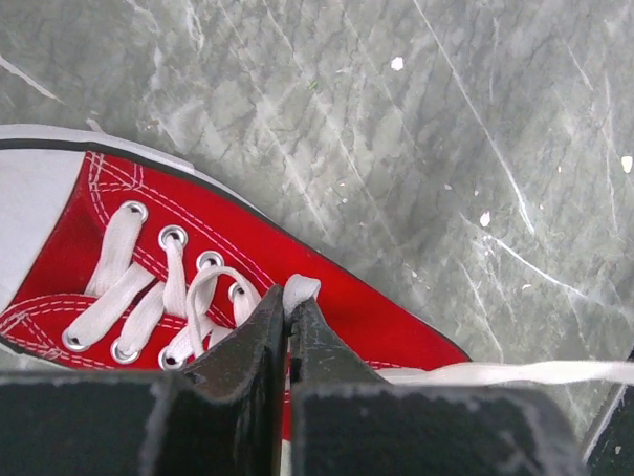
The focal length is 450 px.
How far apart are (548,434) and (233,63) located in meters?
0.21

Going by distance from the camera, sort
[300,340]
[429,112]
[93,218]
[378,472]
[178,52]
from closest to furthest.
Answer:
[378,472]
[300,340]
[93,218]
[178,52]
[429,112]

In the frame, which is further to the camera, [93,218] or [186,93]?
[186,93]

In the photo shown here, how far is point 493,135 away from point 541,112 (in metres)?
0.04

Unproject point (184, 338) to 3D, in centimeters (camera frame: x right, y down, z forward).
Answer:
(-4.7, 3.6, 16.0)

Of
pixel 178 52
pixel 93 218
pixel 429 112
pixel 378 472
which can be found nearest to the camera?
pixel 378 472

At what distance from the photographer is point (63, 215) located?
0.15m

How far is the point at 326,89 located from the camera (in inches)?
8.71

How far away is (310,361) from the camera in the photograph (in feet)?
0.28

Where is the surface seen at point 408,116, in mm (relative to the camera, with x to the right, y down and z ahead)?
(47, -62, 234)

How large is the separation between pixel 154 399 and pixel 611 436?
0.33 metres

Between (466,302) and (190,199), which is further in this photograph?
(466,302)

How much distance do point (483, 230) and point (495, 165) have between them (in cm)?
3.6

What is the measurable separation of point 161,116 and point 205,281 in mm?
84

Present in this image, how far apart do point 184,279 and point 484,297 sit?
16.5 centimetres

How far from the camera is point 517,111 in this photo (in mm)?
253

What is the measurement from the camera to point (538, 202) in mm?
257

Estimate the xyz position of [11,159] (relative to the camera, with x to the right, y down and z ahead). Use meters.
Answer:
(-0.101, -0.026, 0.146)

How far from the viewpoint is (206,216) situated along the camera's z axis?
0.17 metres

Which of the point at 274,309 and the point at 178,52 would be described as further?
the point at 178,52

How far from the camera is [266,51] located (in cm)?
21.3

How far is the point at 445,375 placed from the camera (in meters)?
0.19

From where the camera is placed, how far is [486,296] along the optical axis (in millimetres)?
248
